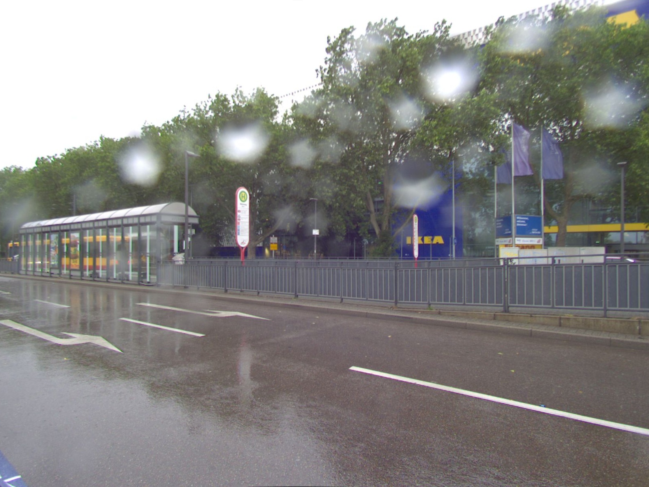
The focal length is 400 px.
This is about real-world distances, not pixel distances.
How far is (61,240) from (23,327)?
49.2ft

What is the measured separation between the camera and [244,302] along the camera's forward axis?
10.6m

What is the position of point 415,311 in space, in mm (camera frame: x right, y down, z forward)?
(1799, 1310, 8202)

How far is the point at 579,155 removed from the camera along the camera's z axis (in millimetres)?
37340

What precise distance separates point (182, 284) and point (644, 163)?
100 ft

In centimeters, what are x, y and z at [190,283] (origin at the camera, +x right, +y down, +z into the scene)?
(-449, 131, 1323)

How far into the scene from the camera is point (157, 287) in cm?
1444

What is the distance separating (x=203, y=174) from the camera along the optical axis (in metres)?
40.0

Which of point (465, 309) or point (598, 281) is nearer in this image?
point (598, 281)

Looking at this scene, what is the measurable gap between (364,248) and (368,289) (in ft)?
225

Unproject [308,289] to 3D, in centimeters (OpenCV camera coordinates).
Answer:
(-42, 111, 1011)

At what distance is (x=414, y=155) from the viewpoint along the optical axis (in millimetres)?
27845

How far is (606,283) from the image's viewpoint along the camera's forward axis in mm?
6616

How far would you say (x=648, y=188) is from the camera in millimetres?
28027

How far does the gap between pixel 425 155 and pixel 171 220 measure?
63.0 feet

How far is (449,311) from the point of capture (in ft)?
25.7

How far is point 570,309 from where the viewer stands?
702cm

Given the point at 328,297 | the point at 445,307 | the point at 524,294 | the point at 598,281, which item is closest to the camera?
the point at 598,281

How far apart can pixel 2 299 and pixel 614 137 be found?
34.8 metres

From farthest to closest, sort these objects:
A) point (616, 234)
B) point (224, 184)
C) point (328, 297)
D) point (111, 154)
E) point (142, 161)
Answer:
point (111, 154)
point (616, 234)
point (142, 161)
point (224, 184)
point (328, 297)

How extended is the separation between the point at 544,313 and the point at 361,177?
2517 cm

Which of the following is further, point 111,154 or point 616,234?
point 111,154

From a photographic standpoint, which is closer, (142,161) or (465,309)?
(465,309)
